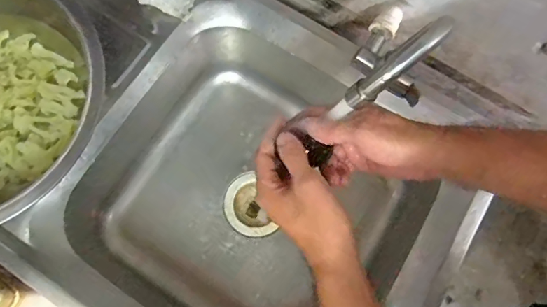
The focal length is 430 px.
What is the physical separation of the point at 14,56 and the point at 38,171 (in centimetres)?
16.3

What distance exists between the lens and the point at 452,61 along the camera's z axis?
1.944 feet

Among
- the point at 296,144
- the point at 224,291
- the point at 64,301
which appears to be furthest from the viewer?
the point at 224,291

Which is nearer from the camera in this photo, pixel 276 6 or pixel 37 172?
pixel 37 172

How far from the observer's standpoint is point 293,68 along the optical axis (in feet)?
2.227

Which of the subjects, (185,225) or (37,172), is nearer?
(37,172)

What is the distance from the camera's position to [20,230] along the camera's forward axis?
21.15 inches

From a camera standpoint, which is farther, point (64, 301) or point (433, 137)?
point (64, 301)

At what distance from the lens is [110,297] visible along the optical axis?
1.733ft

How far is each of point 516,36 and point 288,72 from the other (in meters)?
0.323

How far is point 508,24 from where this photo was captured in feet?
1.617

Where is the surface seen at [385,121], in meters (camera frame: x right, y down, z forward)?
(0.100, -0.029, 0.391)

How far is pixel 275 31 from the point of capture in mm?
647

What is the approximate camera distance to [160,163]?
73.5 centimetres

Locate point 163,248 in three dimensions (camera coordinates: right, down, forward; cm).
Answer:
(-18.0, 15.5, 70.0)

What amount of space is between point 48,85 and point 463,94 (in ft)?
1.893

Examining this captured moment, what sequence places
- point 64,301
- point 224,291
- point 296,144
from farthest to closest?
point 224,291
point 64,301
point 296,144

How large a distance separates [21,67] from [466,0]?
56.2 cm

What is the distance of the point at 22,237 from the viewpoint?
0.534 meters

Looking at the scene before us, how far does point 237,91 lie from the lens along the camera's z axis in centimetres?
76.3

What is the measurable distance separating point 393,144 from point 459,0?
0.229 metres

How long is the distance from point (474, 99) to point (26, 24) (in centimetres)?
63.9

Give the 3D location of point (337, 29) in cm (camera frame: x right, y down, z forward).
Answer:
(10.1, -19.5, 67.7)
